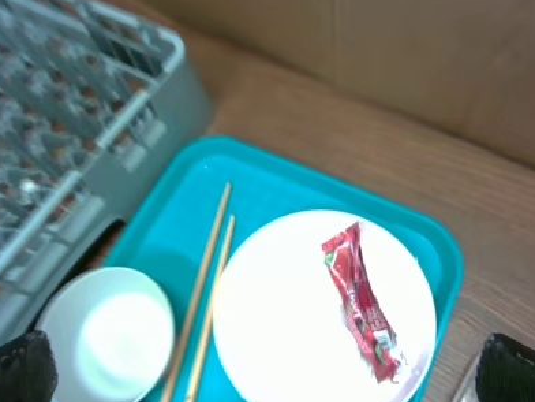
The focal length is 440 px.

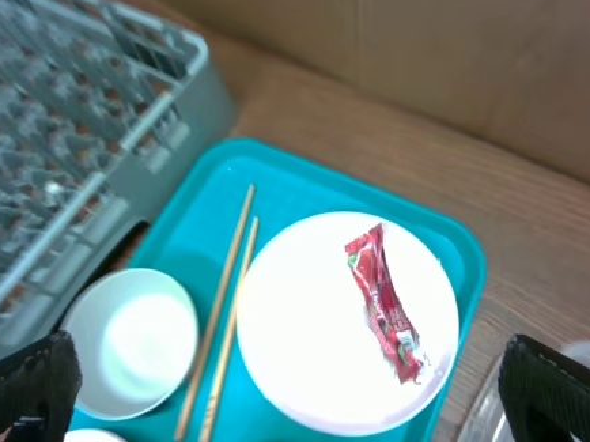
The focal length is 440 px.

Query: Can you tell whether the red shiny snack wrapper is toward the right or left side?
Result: right
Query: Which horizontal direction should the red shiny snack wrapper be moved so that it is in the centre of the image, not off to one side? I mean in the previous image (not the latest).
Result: left
